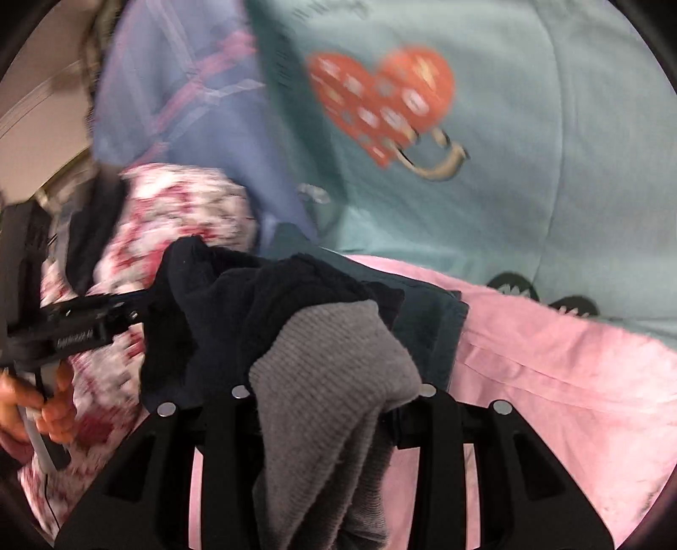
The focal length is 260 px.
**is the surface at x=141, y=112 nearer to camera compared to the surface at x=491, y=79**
no

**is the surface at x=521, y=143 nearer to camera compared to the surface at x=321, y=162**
yes

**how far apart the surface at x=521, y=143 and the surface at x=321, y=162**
Just about 9.3 in.

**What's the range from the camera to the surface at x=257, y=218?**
About 14.2 in from the camera.

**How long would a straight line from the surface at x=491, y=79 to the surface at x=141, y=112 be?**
I get 28.2 in.

